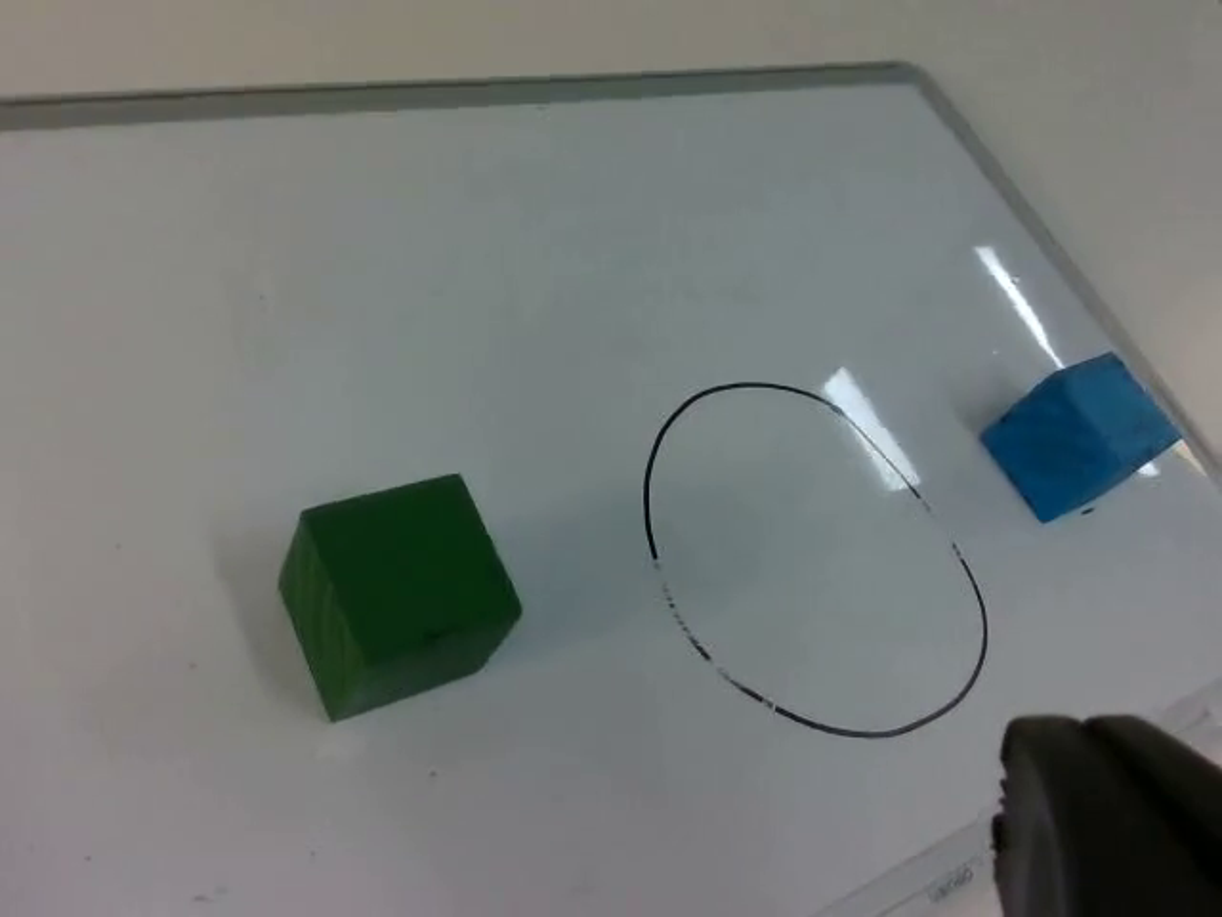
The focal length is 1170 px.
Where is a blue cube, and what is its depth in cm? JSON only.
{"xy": [1089, 425], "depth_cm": 49.5}
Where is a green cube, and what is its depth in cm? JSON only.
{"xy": [396, 591], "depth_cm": 31.9}
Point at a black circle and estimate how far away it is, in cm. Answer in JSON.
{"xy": [732, 386], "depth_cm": 49.6}
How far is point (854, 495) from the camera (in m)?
0.489
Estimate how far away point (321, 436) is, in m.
0.406
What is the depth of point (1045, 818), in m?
0.101
